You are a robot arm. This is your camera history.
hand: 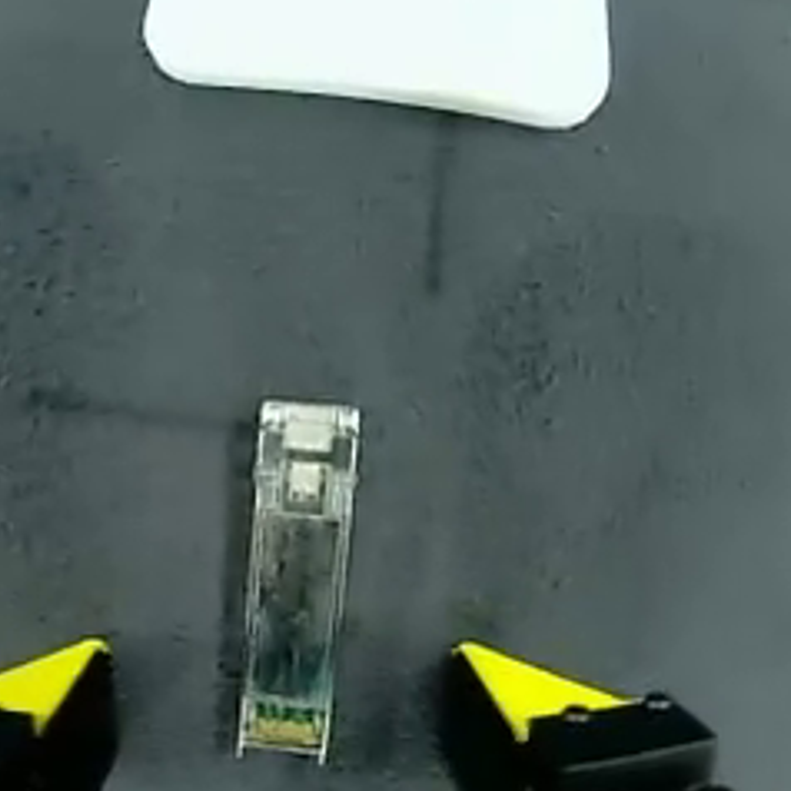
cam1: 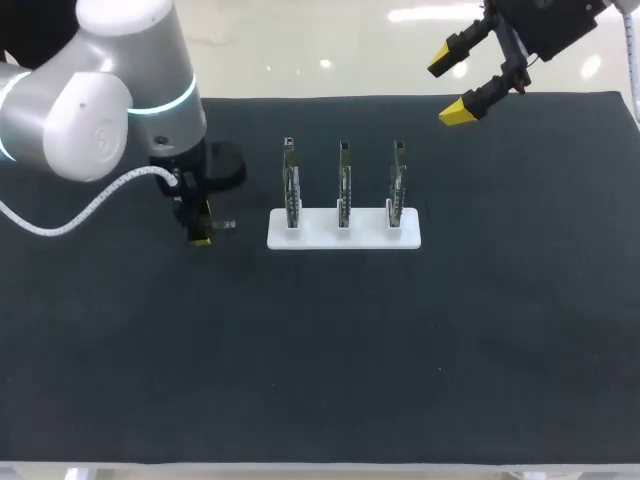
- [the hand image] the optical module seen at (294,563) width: 1.5 centimetres
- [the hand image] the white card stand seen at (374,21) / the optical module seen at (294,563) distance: 8.9 centimetres
